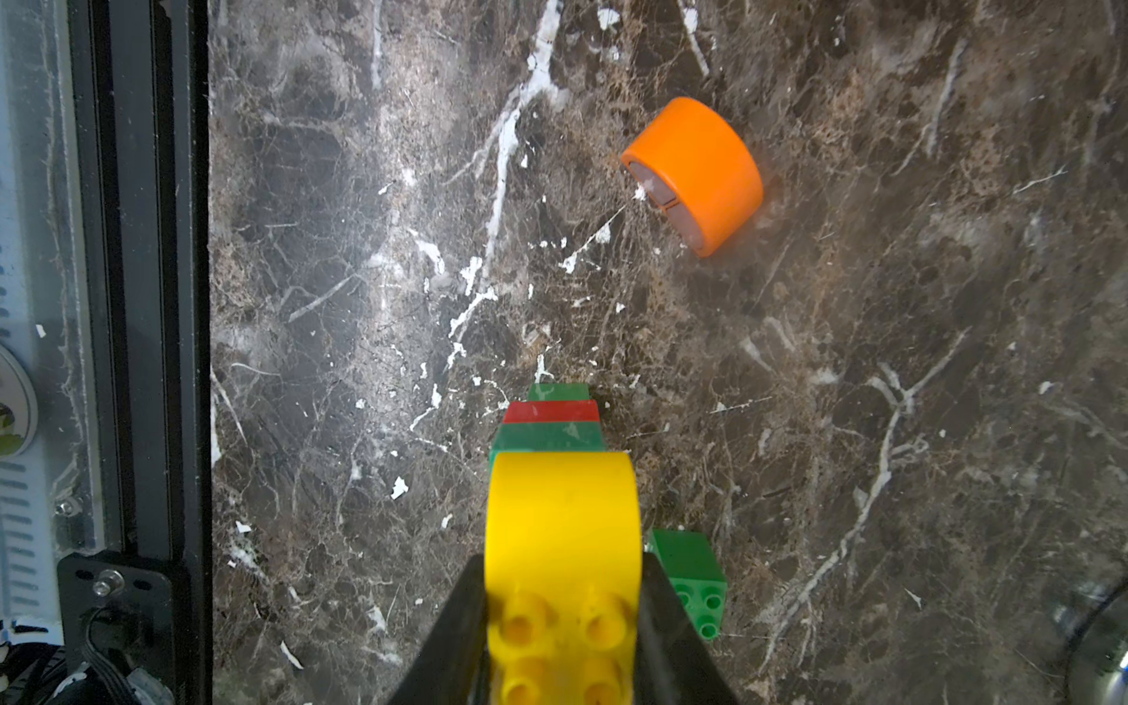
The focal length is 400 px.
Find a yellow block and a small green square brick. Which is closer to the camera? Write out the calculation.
Yellow block: at (561, 515), depth ≈ 8.3 cm
Small green square brick: at (683, 551), depth ≈ 22.0 cm
Depths: 8.3 < 22.0
Closer: yellow block
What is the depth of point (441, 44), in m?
0.190
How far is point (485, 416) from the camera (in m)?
0.226
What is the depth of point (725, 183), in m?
0.165
